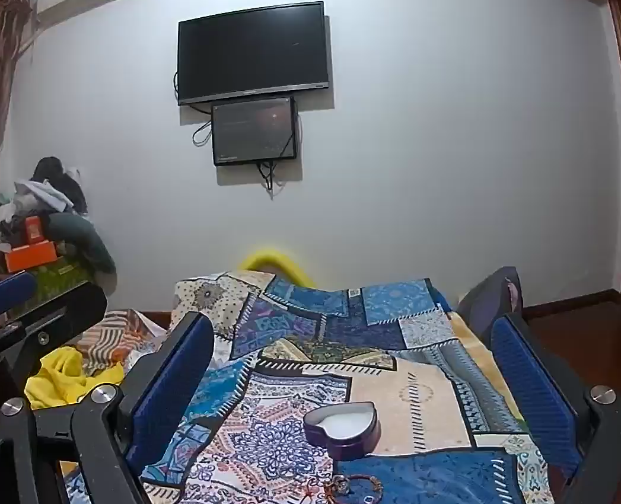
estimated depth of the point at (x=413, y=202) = 168.1 cm.
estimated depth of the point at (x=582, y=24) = 136.0 cm.
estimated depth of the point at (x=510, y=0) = 138.4 cm.
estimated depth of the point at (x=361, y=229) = 172.6 cm.
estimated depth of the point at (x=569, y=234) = 167.1 cm.
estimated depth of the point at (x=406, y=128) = 160.0 cm.
